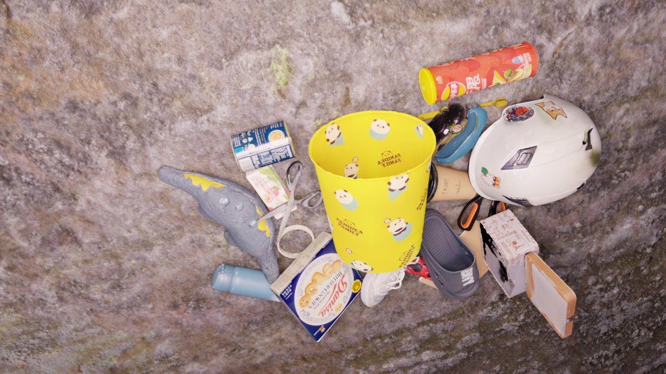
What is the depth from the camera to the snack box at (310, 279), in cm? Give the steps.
Edges: (332, 236), (274, 294)
Real size across the line of sight ~ 18.5 cm
Size in pixels = sqrt((332 - 274)**2 + (294 - 236)**2) = 82 px
Focal length ~ 480 px
Distance = focal length * real size / size in pixels = 480 * 18.5 / 82 = 108.3 cm
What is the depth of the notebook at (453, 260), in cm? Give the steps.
Edges: (423, 224), (477, 289)
Real size across the line of sight ~ 21.3 cm
Size in pixels = sqrt((477 - 423)**2 + (289 - 224)**2) = 85 px
Distance = focal length * real size / size in pixels = 480 * 21.3 / 85 = 120.3 cm
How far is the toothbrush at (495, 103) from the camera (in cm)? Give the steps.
Edges: (419, 118), (507, 101)
Real size across the line of sight ~ 18.3 cm
Size in pixels = sqrt((507 - 419)**2 + (118 - 101)**2) = 90 px
Distance = focal length * real size / size in pixels = 480 * 18.3 / 90 = 97.6 cm
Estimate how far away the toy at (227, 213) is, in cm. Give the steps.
Edges: (162, 166), (278, 276)
Real size across the line of sight ~ 32.9 cm
Size in pixels = sqrt((278 - 162)**2 + (276 - 166)**2) = 160 px
Distance = focal length * real size / size in pixels = 480 * 32.9 / 160 = 98.7 cm
